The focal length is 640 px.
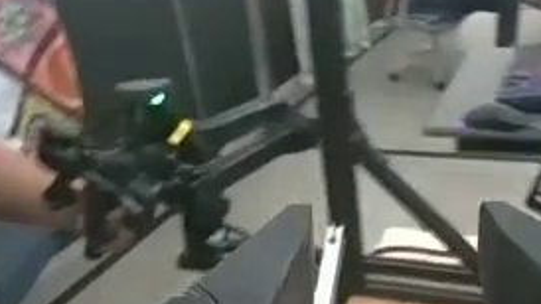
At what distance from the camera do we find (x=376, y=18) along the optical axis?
14.022ft

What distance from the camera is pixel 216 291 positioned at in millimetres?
74

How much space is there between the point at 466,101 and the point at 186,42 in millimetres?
2175

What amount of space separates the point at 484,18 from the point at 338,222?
3495 millimetres

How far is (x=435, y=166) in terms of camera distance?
316.6 centimetres

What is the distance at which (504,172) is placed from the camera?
300.2cm

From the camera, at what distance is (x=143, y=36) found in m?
2.982

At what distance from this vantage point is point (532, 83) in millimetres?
1271

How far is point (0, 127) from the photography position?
237.7 centimetres

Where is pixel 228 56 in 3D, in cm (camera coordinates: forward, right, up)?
(354.1, -22.1, 53.0)

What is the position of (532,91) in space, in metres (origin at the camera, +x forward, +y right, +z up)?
(1.236, 0.528, 0.121)

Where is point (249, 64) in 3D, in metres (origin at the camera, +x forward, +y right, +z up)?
(3.740, -0.109, 0.515)

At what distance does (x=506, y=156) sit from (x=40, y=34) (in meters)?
1.917

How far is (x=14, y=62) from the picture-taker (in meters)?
2.410

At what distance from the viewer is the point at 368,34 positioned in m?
4.614

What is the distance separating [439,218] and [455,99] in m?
0.599

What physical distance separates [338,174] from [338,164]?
0.014 m
